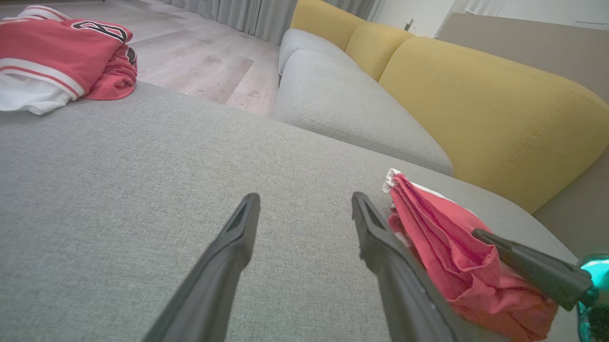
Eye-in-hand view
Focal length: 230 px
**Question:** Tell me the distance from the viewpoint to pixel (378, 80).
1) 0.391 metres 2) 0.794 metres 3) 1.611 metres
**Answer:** 3) 1.611 metres

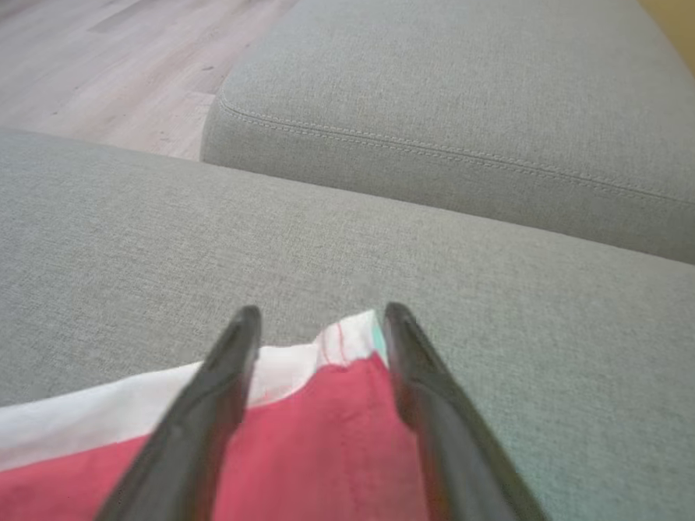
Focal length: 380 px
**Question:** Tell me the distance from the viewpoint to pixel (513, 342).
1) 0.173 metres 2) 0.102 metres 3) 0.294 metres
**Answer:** 1) 0.173 metres

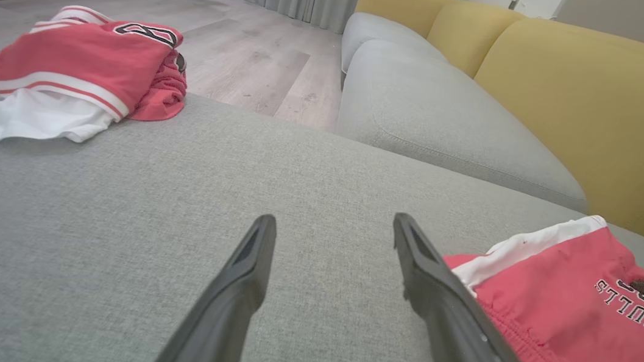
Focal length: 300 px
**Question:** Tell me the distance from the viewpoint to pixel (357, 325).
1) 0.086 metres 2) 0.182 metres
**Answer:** 2) 0.182 metres

